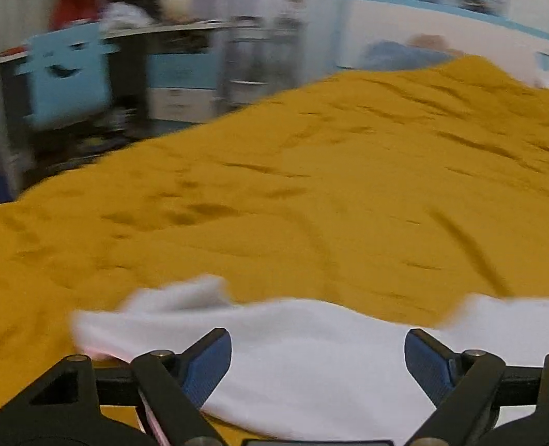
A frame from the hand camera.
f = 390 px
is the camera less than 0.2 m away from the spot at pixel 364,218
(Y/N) N
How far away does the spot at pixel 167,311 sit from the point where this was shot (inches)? ~11.6 in
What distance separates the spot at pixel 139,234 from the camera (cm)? ~47.0 cm
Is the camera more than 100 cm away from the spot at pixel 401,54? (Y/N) Y
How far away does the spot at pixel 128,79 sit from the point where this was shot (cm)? ~203.2 cm
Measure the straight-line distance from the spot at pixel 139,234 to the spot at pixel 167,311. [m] ~0.203 m
